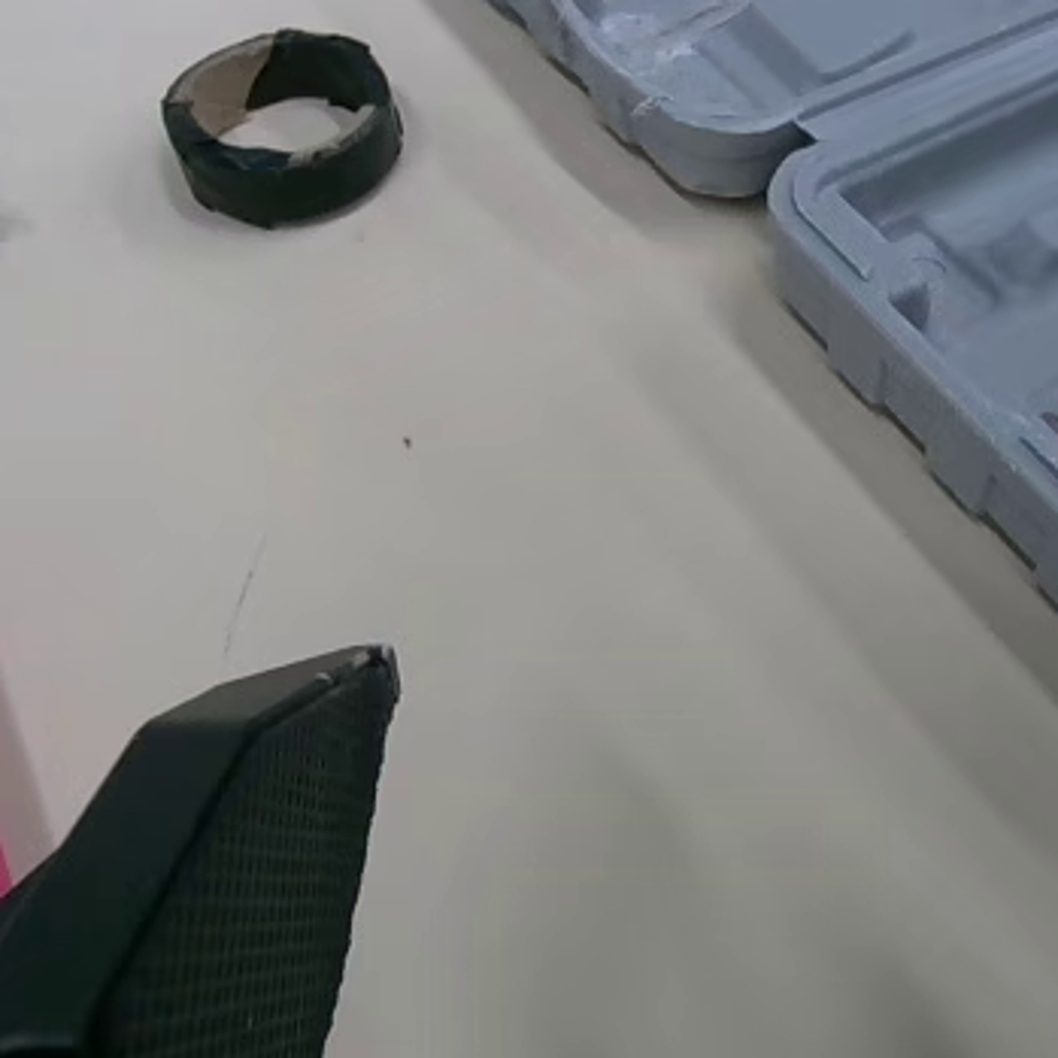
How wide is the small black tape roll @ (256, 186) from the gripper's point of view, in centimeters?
Best guess: 4.0cm.
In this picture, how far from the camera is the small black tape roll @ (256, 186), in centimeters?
21.0cm.
